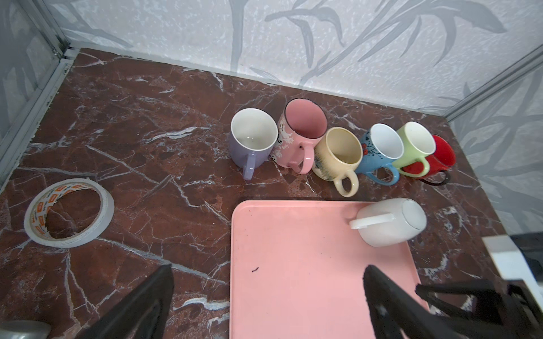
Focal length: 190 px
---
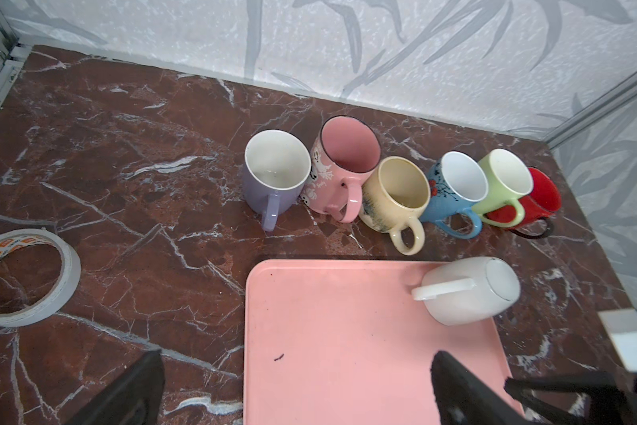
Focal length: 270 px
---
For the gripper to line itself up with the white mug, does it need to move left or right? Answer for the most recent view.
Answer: Right.
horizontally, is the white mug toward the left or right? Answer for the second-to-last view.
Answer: Right.
